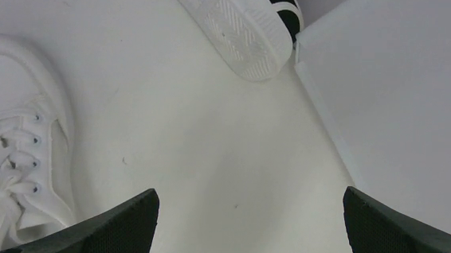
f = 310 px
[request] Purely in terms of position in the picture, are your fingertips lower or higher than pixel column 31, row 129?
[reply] The fingertips are lower in the picture.
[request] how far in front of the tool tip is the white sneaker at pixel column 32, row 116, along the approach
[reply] About 3.7 inches.
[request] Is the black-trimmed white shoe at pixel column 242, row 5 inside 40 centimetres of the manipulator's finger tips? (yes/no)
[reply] yes
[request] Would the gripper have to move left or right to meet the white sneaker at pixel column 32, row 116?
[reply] The answer is left.
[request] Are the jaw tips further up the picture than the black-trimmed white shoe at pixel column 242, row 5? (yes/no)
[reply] No.
